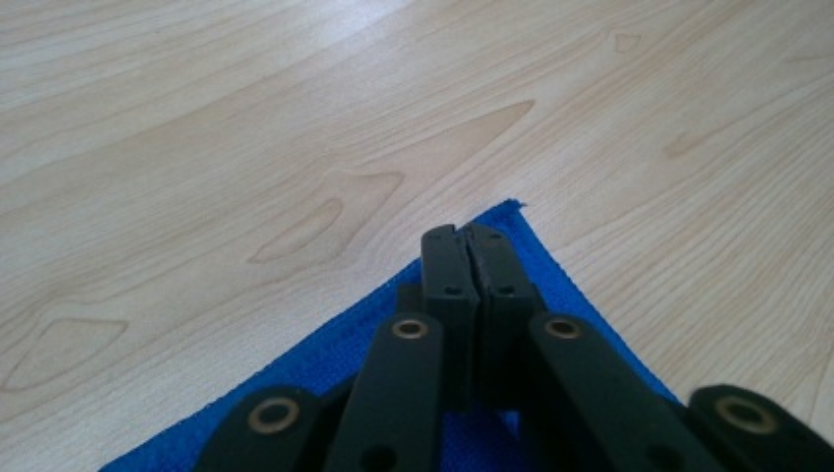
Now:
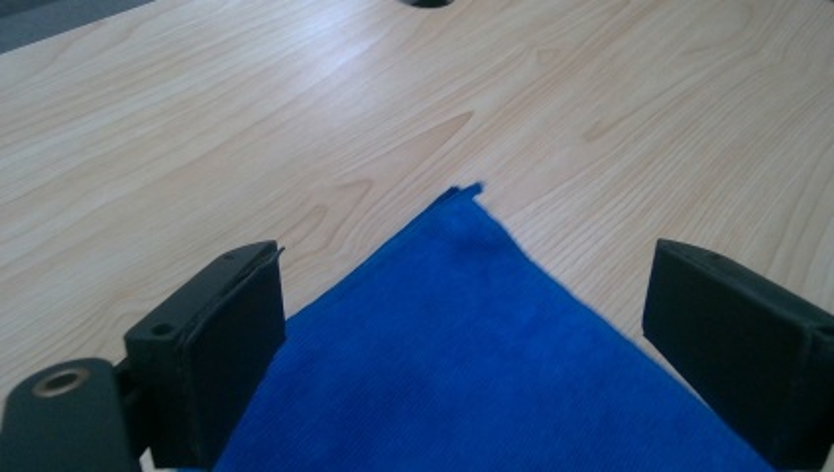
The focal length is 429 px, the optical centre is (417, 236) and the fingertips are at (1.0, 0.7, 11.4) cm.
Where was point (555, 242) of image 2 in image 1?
[623, 285]
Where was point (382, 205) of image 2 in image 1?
[414, 208]
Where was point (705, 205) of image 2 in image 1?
[805, 257]
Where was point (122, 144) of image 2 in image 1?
[87, 84]
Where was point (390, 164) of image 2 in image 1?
[429, 155]
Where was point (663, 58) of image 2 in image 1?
[763, 63]
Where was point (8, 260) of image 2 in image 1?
out of view
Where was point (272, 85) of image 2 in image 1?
[290, 32]
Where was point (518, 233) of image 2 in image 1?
[578, 267]
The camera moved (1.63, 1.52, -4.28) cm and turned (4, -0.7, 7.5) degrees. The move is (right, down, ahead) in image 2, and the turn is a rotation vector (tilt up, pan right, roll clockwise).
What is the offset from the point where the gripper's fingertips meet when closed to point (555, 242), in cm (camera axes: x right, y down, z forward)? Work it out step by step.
In image 1: (623, 285)
Lens distortion: small
Without the rotation = (623, 285) rotated by (-4, 0.7, -7.5) degrees = (638, 288)
Shift in x = 638 - 555 = 83 px
Pixels from centre = 638 - 417 = 221 px
Depth = (focal length × move right - pixels from centre × move ahead) / shift = (429 × 1.63 - 221 × (-4.28)) / 83 = (699.27 - (-945.88)) / 83 = 1645.15 / 83 = 19.8 cm
Right of the camera = (x - centre x) × depth / focal length = (555 - 417) × 19.8 / 429 = 6.4 cm
Down from the camera = (y - centre y) × depth / focal length = (242 - 236) × 19.8 / 429 = 0.3 cm
From the fingertips = (right, down, depth) - fingertips = (6.4, 0.3, 19.8) - (1.0, 0.7, 11.4) = (5.4, -0.4, 8.4) cm
Would the fingertips close on that exact spot? no
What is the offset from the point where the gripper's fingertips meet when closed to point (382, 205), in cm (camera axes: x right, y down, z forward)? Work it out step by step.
In image 1: (414, 208)
Lens distortion: small
Without the rotation = (414, 208) rotated by (-4, 0.7, -7.5) degrees = (418, 238)
Shift in x = 418 - 382 = 36 px
Pixels from centre = 418 - 417 = 1 px
Depth = (focal length × move right - pixels from centre × move ahead) / shift = (429 × 1.63 - 1 × (-4.28)) / 36 = (699.27 - (-4.28)) / 36 = 703.55 / 36 = 19.5 cm
Right of the camera = (x - centre x) × depth / focal length = (382 - 417) × 19.5 / 429 = -1.6 cm
Down from the camera = (y - centre y) × depth / focal length = (205 - 236) × 19.5 / 429 = -1.4 cm
From the fingertips = (right, down, depth) - fingertips = (-1.6, -1.4, 19.5) - (1.0, 0.7, 11.4) = (-2.6, -2.1, 8.1) cm
Would the fingertips close on that exact spot? no
